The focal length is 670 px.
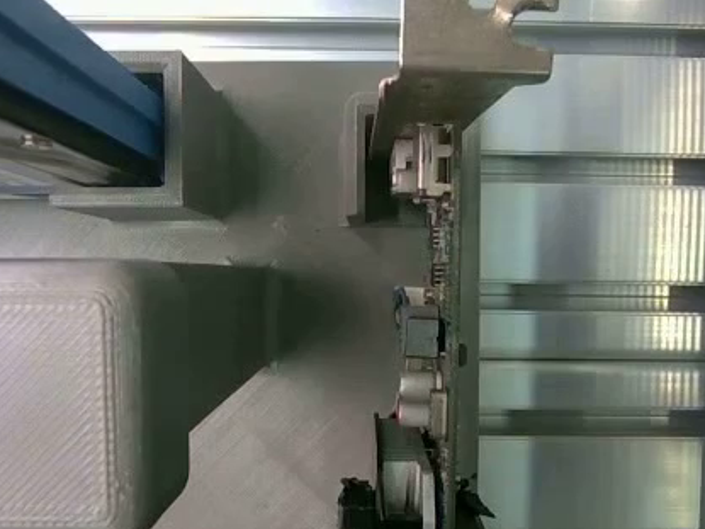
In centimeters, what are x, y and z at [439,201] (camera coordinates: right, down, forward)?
(1.7, -1.2, 13.4)

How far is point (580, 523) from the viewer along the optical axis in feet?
0.677

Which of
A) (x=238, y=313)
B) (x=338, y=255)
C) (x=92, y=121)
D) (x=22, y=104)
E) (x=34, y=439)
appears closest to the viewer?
(x=34, y=439)

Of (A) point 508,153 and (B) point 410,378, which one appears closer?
(B) point 410,378

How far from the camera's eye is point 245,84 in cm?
20.6

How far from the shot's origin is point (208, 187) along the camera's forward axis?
0.610 ft

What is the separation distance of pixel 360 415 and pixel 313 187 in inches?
2.79

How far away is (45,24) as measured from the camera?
0.113 meters

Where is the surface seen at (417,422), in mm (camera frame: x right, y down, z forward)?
(14, 33, 139)

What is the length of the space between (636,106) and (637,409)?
0.095m

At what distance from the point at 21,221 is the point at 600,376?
0.185 meters

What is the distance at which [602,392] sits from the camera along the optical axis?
206 millimetres

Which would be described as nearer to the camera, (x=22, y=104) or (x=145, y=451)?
(x=145, y=451)

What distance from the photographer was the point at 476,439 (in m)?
0.204

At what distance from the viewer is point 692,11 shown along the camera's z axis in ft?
0.674

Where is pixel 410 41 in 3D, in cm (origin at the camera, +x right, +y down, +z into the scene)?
(0.8, -2.9, 8.8)

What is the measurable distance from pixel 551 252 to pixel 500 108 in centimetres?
4.7

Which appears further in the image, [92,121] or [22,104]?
[92,121]

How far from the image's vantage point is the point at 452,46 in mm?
89

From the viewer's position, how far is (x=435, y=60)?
8.9 centimetres

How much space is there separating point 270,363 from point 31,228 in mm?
83

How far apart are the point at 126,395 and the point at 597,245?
0.174 meters

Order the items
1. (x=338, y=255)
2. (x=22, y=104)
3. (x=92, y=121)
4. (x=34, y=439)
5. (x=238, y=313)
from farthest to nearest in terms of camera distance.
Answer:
1. (x=338, y=255)
2. (x=238, y=313)
3. (x=92, y=121)
4. (x=22, y=104)
5. (x=34, y=439)
